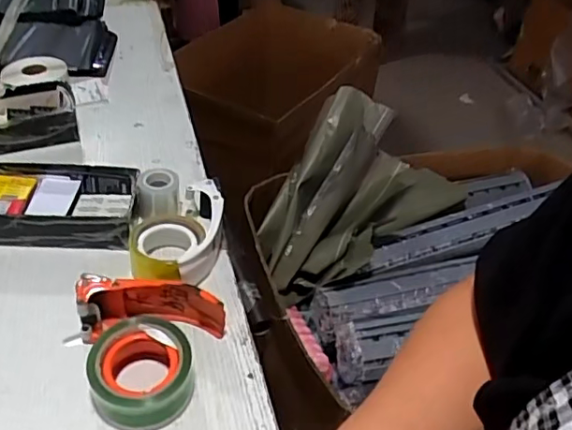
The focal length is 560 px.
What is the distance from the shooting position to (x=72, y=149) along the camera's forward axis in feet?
2.78

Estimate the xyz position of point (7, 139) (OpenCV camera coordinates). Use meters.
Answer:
(-0.414, -0.112, 0.799)

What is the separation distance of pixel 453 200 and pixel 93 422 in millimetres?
960

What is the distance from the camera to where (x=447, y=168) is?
1366mm

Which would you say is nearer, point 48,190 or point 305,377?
point 48,190

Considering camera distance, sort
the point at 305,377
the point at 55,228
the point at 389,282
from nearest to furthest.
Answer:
the point at 55,228 → the point at 305,377 → the point at 389,282

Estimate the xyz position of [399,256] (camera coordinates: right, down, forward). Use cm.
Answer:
(21.4, 7.7, 109.7)

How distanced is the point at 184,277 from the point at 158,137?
332 mm

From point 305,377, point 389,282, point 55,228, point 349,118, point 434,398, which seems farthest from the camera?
point 349,118

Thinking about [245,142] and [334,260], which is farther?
[245,142]

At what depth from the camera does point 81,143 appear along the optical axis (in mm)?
859

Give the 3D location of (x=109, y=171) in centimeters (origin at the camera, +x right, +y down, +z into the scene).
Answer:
(-23.7, -5.8, 73.4)

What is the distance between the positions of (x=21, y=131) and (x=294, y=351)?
1.761 ft

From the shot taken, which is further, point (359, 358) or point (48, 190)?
point (359, 358)

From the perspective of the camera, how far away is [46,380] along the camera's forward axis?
0.56 m

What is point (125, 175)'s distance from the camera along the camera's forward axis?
29.02 inches

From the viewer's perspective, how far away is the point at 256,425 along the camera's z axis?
1.785 feet

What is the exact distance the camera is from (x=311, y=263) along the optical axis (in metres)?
1.08

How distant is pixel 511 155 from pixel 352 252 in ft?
2.18

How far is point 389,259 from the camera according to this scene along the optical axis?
1093 millimetres

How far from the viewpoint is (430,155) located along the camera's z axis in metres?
1.35

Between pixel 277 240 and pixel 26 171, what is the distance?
0.51m
